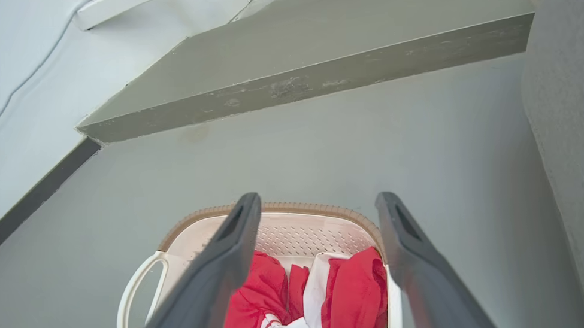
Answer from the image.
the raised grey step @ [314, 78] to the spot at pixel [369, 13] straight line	161 mm
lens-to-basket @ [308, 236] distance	347 mm
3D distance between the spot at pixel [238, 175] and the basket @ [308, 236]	266 mm
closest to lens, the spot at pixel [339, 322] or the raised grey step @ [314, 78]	the spot at pixel [339, 322]
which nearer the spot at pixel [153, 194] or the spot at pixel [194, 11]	the spot at pixel [153, 194]
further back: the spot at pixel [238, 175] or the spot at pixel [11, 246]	the spot at pixel [11, 246]
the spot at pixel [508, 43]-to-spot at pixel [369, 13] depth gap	104 mm
